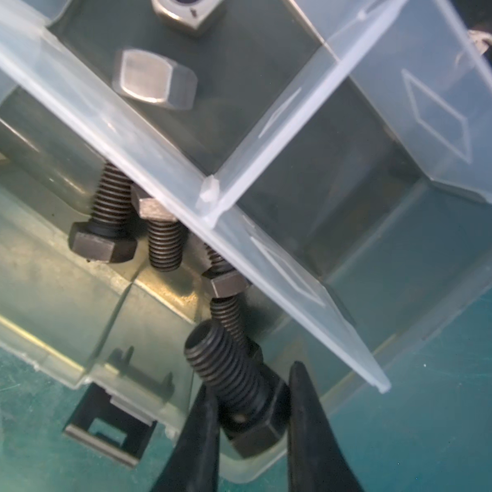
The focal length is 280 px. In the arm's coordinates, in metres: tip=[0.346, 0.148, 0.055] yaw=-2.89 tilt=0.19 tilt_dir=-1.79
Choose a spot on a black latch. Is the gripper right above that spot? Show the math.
Black latch: pixel (108, 429)
Where the gripper would land: (231, 319)
Gap right in the image ≈ -0.042 m
Gap up in the image ≈ -0.005 m
Image right, in the arm's axes = (cos(yaw), sin(yaw)) = (cos(-2.89), sin(-2.89)) = (-0.969, -0.249)
Image up, in the arm's axes = (-sin(yaw), cos(yaw)) = (0.249, -0.969)
Move = gap right · image right + gap up · image up = -0.042 · (-0.969, -0.249) + (-0.005) · (0.249, -0.969) = (0.039, 0.015) m
New position = tip + move = (0.346, 0.148) + (0.039, 0.015) = (0.385, 0.163) m
Length of the move = √(0.039² + 0.015²) = 0.042 m
Lined up (within 0.02 m)? 0.042 ≥ 0.02, so no
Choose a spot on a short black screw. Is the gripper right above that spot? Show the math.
Short black screw: pixel (228, 370)
Where the gripper would land: (231, 319)
Gap right in the image ≈ -0.003 m
Gap up in the image ≈ 0.027 m, after correcting for the viewing angle (in raw pixels, the point is below the landing spot)
Image right, in the arm's axes = (cos(yaw), sin(yaw)) = (cos(-2.89), sin(-2.89)) = (-0.969, -0.249)
Image up, in the arm's axes = (-sin(yaw), cos(yaw)) = (0.249, -0.969)
Move = gap right · image right + gap up · image up = -0.003 · (-0.969, -0.249) + 0.027 · (0.249, -0.969) = (0.010, -0.025) m
New position = tip + move = (0.346, 0.148) + (0.010, -0.025) = (0.356, 0.123) m
Length of the move = √(0.010² + (-0.025)²) = 0.027 m
Lined up (within 0.02 m)? 0.027 ≥ 0.02, so no
